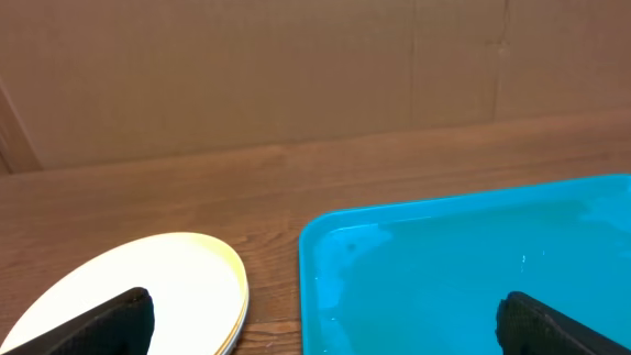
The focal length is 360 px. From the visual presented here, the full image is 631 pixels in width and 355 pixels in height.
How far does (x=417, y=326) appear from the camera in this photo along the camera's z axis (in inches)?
10.75

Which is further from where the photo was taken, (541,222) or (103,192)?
(103,192)

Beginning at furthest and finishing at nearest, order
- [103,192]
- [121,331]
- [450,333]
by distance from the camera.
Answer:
1. [103,192]
2. [450,333]
3. [121,331]

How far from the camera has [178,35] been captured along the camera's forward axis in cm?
55.4

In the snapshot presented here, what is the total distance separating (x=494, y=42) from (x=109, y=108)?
2.099ft

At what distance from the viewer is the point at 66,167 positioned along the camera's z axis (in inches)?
25.35

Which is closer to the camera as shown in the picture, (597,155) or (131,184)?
(597,155)

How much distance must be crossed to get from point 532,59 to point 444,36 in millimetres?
158

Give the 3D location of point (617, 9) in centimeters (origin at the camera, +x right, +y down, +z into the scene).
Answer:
(47.4, -26.4, 54.2)

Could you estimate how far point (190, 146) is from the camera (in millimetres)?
638

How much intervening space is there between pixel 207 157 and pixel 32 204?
0.256m

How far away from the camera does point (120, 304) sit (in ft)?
0.271

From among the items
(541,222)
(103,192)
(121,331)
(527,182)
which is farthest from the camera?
(103,192)

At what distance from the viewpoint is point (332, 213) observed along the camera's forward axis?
39.1 cm

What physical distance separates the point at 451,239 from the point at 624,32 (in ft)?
1.674

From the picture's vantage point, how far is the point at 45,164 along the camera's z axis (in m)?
0.650

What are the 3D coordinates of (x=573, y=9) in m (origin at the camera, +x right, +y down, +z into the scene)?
(0.403, -0.263, 0.541)

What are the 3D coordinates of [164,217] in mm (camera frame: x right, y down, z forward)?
(-192, 51, 460)

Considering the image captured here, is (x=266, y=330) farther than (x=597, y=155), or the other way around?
(x=597, y=155)

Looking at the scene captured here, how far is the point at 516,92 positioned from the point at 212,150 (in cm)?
53.5

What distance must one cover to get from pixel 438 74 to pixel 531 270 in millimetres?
376

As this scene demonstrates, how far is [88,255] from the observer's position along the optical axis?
408 mm

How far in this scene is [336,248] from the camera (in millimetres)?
364
